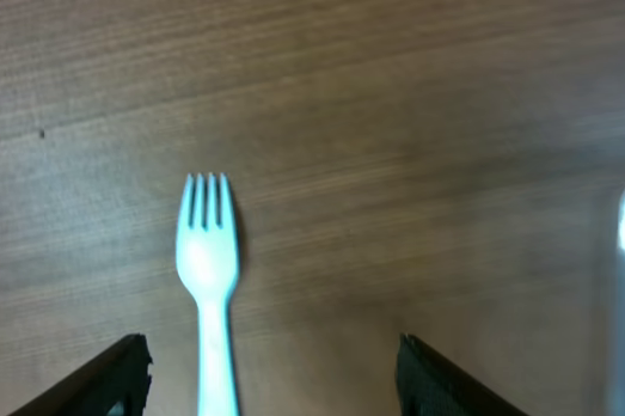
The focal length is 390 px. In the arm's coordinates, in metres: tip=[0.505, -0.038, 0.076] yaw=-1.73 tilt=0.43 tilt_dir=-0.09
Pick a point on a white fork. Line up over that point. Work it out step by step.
White fork: at (206, 238)
Going straight down, the gripper lands at: (278, 283)
Gap right in the picture: about -0.033 m
Gap up in the picture: about 0.020 m
Picture right, in the arm's axes = (cos(yaw), sin(yaw)) = (cos(-1.73), sin(-1.73)) = (-0.159, -0.987)
Picture up, in the arm's axes = (-sin(yaw), cos(yaw)) = (0.987, -0.159)
Move = gap right * picture right + gap up * picture up = -0.033 * (-0.159, -0.987) + 0.020 * (0.987, -0.159) = (0.025, 0.029) m
Target = tip + move = (0.505, -0.038) + (0.025, 0.029) = (0.530, -0.009) m
Length of the move = sqrt(0.025^2 + 0.029^2) = 0.038 m
Lined up before the move (within 0.02 m)? 0.038 >= 0.02, so no
